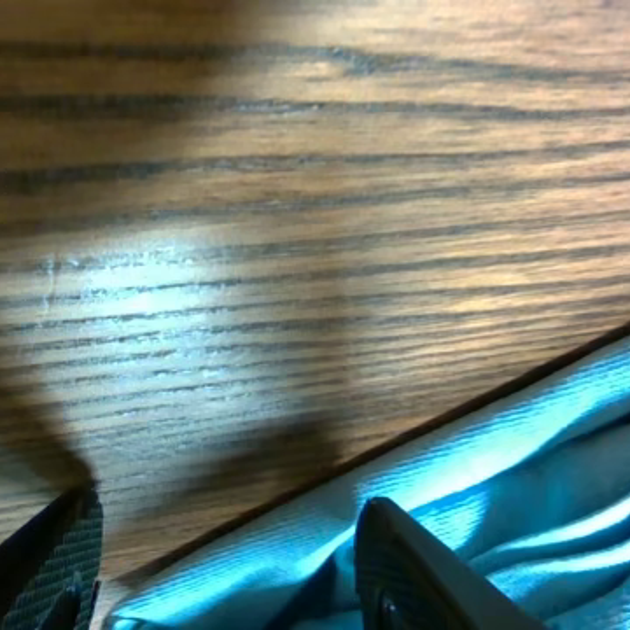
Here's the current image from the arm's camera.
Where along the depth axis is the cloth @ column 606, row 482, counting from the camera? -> 10.6 centimetres
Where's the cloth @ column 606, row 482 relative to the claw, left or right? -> right
